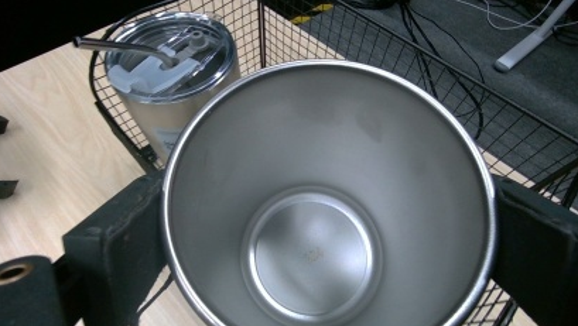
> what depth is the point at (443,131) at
It's roughly 3.4in from the lens.
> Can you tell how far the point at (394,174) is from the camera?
4.1in or so.
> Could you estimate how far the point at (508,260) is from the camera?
The depth is 2.9in.
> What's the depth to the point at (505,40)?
Depth: 56.5in.
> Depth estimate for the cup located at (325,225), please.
The camera is 4.7in from the cup located at (325,225).
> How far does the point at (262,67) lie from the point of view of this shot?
Estimated at 17.0in.
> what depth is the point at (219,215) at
Maybe 4.0in.
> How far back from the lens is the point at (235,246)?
Roughly 4.3in.
